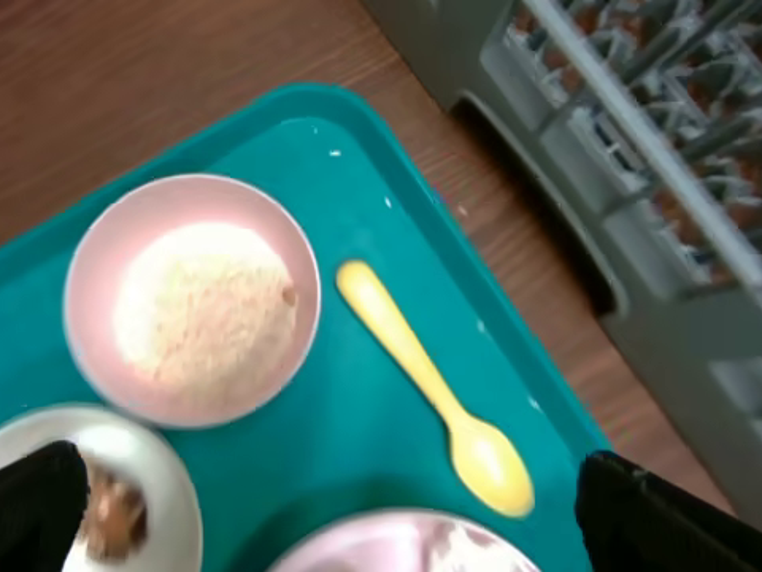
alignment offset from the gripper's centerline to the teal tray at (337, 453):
right: 0.3 cm, down: 13.1 cm
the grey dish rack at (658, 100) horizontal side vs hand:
right
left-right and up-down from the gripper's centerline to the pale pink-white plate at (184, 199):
left: 7.2 cm, up: 0.0 cm
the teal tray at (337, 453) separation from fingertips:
19.2 cm
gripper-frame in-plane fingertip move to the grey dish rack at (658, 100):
right: 19.6 cm, up: 3.7 cm
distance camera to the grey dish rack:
30.8 cm
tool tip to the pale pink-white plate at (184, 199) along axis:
17.3 cm
